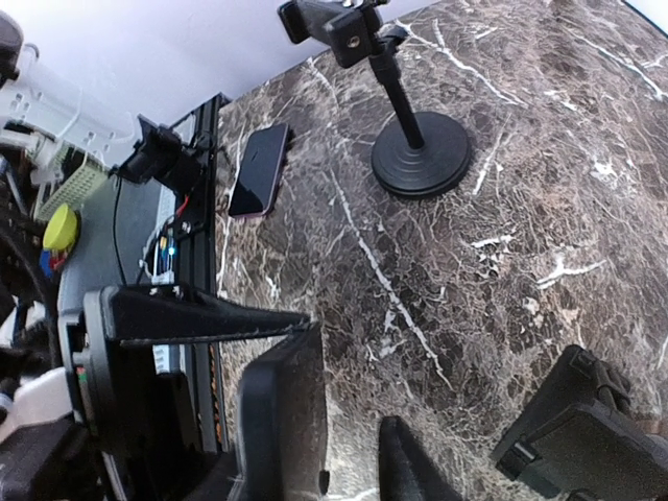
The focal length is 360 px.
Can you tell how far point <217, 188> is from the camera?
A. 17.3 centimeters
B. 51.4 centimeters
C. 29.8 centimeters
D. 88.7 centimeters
B
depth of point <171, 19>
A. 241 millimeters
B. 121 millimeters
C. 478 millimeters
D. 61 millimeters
C
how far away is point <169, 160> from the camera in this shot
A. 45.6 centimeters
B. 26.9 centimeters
A
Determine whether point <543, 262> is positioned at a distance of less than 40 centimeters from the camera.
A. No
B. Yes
B
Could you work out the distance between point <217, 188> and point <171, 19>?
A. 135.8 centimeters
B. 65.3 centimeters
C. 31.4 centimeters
C
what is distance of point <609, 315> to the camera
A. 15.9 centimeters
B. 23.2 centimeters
B
